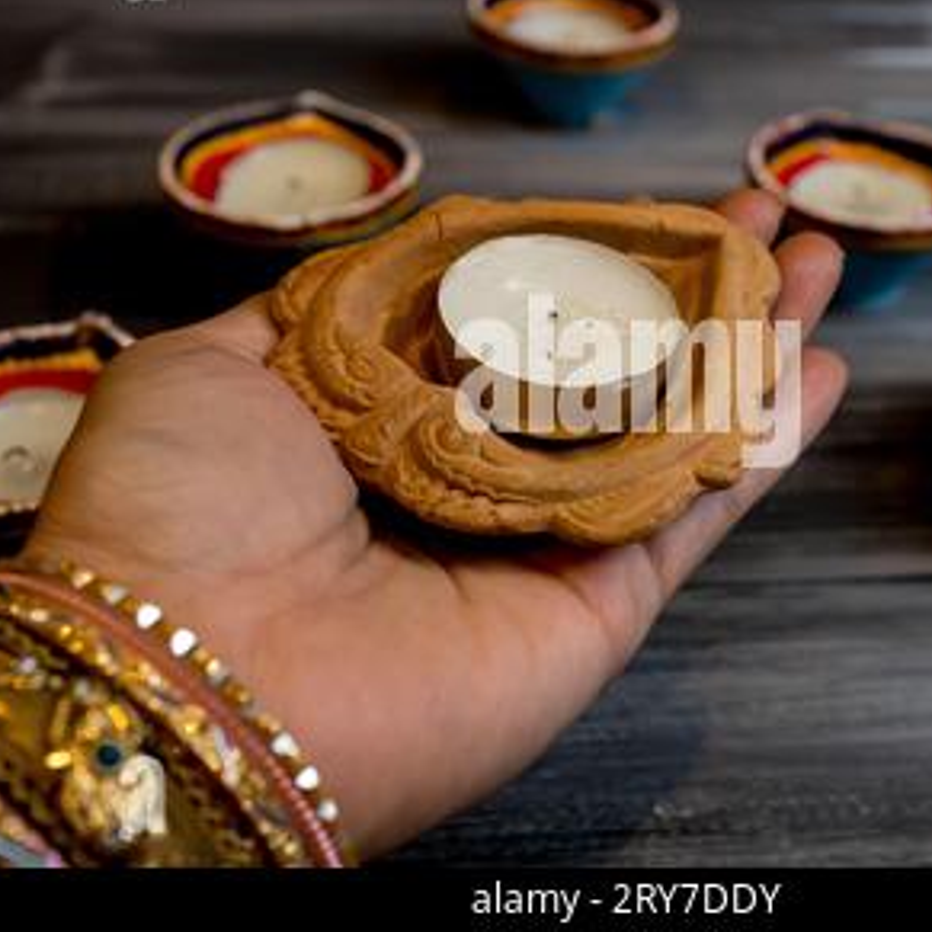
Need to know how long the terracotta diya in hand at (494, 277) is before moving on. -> Maybe 3.1 in.
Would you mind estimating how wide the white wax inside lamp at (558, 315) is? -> Around 1.5 in across.
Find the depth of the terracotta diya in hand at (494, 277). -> Its depth is about 14.5 in.
